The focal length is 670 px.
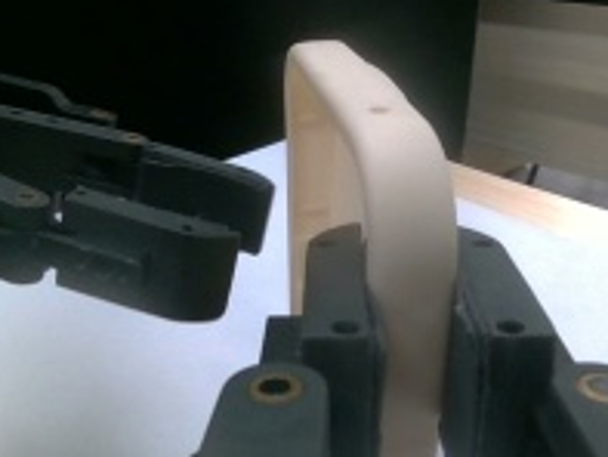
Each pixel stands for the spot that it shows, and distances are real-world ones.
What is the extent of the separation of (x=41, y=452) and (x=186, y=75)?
4.224ft

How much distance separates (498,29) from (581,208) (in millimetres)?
1234

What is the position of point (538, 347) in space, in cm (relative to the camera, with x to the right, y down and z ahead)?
(2.5, 1.3, 7.0)

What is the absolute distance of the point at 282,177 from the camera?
579 millimetres

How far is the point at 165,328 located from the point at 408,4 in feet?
3.852

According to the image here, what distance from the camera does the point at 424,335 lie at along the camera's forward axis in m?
0.085

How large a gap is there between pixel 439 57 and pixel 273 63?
439 millimetres

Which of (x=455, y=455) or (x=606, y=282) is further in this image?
(x=606, y=282)

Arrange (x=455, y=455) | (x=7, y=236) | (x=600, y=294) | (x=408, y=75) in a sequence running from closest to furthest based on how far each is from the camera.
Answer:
(x=455, y=455) < (x=7, y=236) < (x=600, y=294) < (x=408, y=75)

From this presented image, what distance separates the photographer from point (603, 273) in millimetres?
401

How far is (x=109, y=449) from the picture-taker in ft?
0.986

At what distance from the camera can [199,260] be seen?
0.158 m

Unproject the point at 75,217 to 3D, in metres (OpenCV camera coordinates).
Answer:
(-0.052, -0.002, 0.156)

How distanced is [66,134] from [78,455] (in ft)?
0.536

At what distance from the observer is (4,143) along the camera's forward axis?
0.656 feet

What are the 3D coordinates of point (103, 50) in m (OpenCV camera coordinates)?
(-0.399, -0.355, 1.365)

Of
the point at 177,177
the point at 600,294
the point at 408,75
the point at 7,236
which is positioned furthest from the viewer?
the point at 408,75

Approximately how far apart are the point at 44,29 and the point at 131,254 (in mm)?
1263

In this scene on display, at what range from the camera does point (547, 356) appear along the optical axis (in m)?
0.071

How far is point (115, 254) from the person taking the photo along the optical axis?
0.158 m

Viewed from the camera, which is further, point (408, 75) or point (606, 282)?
point (408, 75)

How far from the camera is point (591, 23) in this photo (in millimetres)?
1457

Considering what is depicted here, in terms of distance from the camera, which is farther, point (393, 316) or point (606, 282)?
point (606, 282)
